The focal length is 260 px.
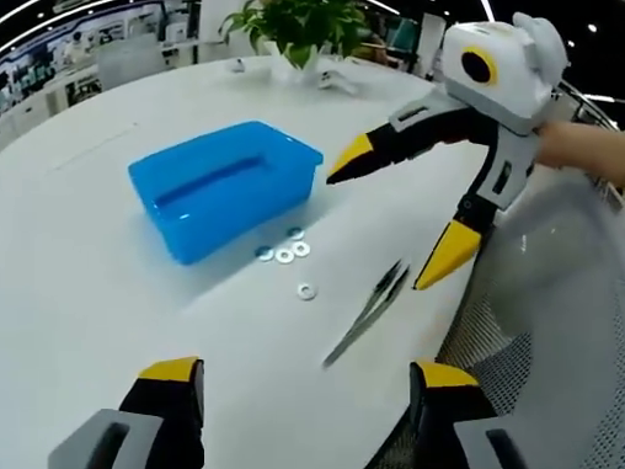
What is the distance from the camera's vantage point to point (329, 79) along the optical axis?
0.638m

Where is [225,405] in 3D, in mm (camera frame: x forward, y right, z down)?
(132, -55, 108)

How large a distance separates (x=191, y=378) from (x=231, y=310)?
0.331 feet

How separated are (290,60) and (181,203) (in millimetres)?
539

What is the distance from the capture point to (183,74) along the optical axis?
0.724 meters

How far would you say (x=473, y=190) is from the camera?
0.138 metres

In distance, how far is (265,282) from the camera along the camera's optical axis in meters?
0.203

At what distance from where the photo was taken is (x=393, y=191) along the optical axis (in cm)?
32.0

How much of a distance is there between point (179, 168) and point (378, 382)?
0.275 metres

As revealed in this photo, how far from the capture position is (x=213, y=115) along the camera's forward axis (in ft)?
1.430

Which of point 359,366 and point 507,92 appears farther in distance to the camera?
point 359,366

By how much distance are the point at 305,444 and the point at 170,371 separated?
9.9 cm

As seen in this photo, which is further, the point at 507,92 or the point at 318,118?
the point at 318,118

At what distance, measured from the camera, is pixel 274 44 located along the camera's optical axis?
58.5 centimetres

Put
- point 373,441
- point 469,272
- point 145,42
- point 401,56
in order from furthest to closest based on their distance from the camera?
point 401,56 > point 145,42 > point 469,272 > point 373,441

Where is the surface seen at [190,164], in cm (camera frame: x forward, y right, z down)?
(25.7, -13.5, -7.8)

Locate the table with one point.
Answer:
[60,272]

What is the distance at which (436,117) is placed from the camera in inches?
6.48
